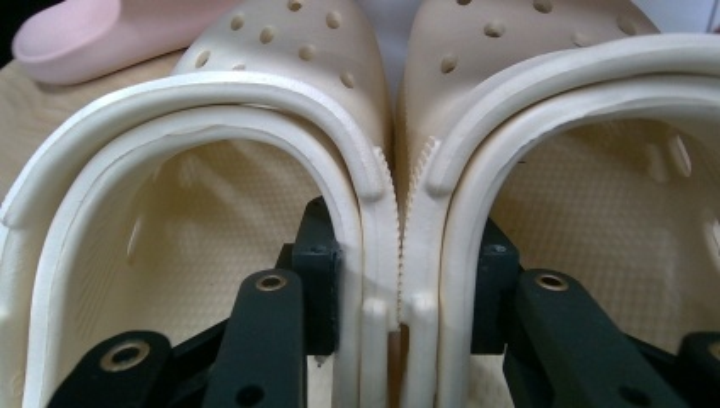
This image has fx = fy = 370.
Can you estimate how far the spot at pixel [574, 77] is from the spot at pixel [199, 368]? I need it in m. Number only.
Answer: 0.088
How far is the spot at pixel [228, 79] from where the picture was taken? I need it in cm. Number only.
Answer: 7.9
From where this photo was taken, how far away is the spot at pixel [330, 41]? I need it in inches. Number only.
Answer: 4.8
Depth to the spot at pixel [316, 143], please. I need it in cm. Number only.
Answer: 8.3
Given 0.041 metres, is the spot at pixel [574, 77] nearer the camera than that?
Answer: no
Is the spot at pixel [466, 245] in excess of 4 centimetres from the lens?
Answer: yes
